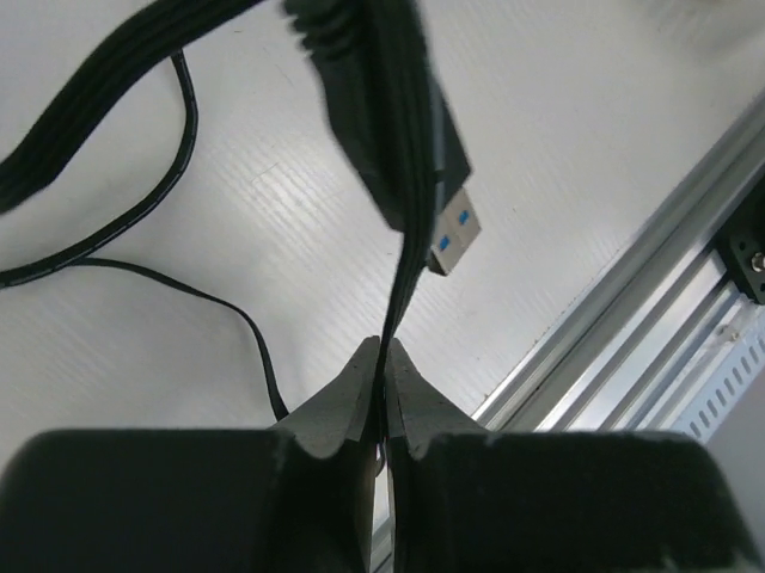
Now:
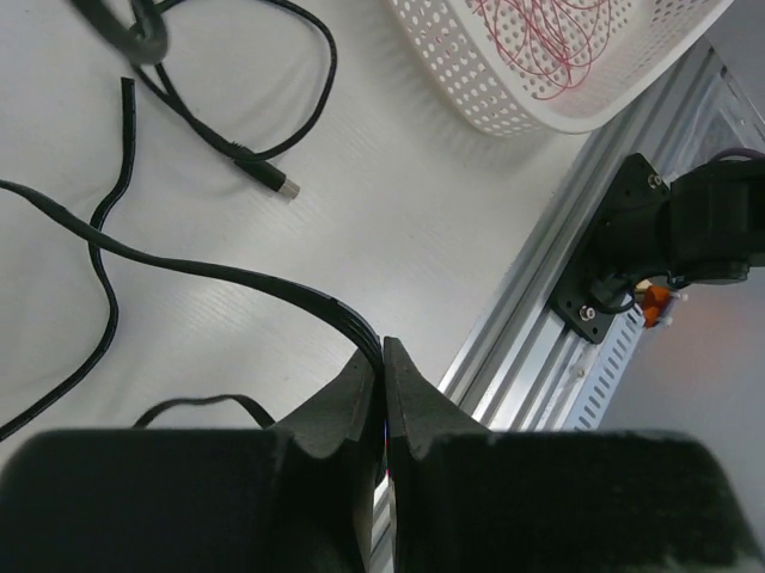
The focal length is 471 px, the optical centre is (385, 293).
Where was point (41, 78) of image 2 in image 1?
out of view
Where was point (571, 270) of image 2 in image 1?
[755, 204]
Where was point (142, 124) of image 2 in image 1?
out of view
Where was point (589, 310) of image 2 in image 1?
[764, 261]
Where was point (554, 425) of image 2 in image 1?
[686, 393]
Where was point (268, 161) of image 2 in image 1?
out of view
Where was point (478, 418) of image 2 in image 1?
[604, 363]
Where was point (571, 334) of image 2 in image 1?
[730, 287]
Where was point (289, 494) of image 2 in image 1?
on the gripper
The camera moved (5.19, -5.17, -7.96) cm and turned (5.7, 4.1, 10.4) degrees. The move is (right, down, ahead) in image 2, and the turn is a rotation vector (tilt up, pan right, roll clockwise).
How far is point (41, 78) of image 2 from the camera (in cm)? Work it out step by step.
Same point in image 1: out of view, so can't triangulate
Depth by eye ≈ 26.9 cm
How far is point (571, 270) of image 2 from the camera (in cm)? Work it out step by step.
Same point in image 1: (755, 204)
Lens distortion: small
With the camera's turn undone = (755, 204) rotated by (-5.7, -4.1, -10.4) degrees = (681, 197)
Disparity in x = 681 − 571 = 110 px
Pixels from centre = 681 − 385 = 296 px
Depth = (focal length × move right − pixels from centre × move ahead) / disparity = (471 × 5.19 − 296 × (-7.96)) / 110 = (2444.49 − (-2356.16)) / 110 = 4800.65 / 110 = 43.6 cm
